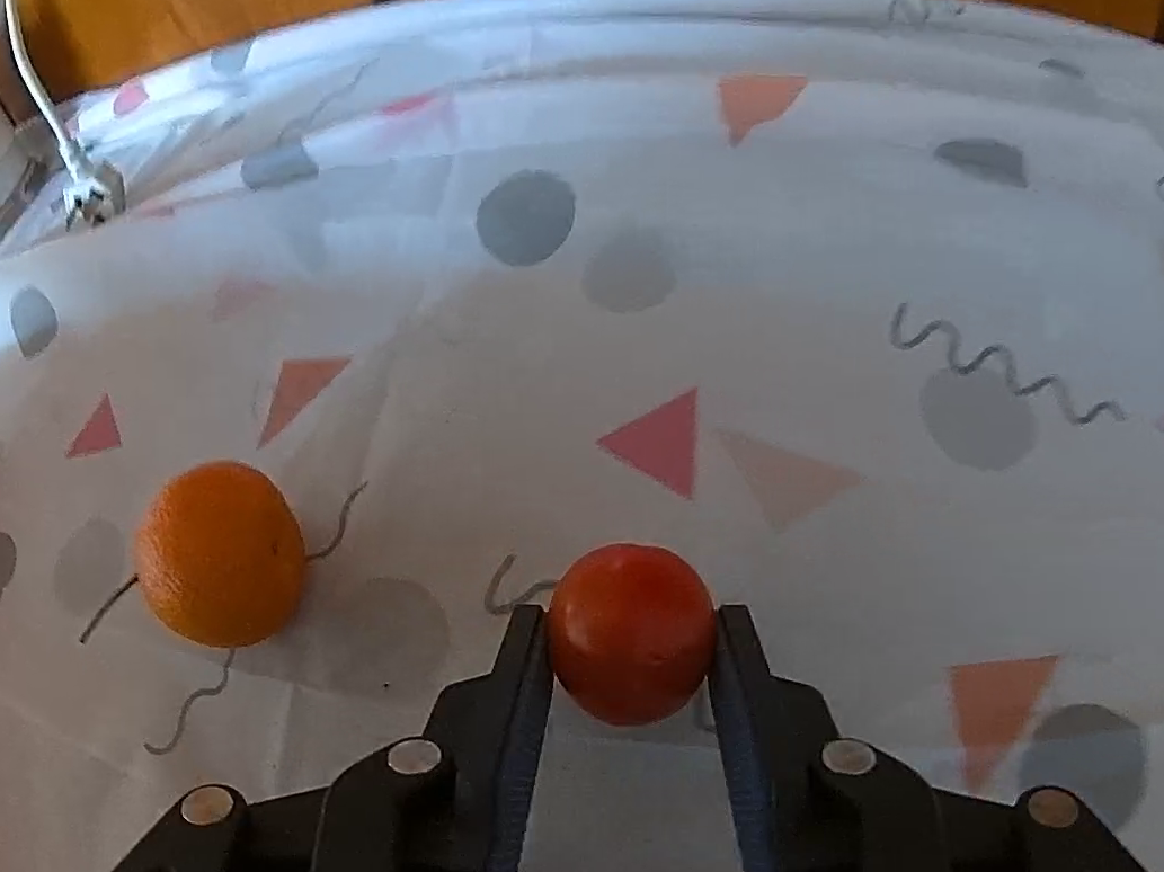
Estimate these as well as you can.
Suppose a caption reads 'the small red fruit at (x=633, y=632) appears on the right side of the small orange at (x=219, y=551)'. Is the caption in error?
No.

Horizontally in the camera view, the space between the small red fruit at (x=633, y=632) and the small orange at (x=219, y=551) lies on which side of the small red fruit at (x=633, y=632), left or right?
Left.

